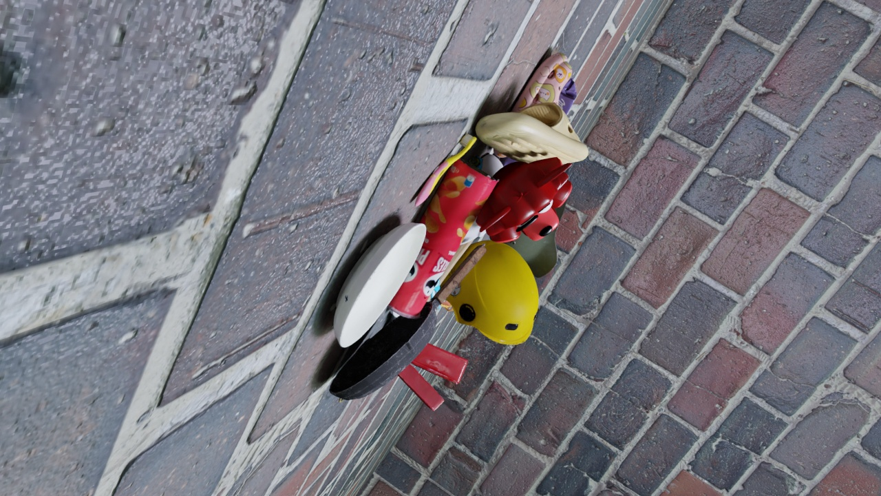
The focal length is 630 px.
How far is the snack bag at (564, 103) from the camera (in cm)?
114.2
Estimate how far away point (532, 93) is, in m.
1.010
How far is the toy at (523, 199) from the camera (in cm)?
94.6
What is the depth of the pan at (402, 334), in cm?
99.5
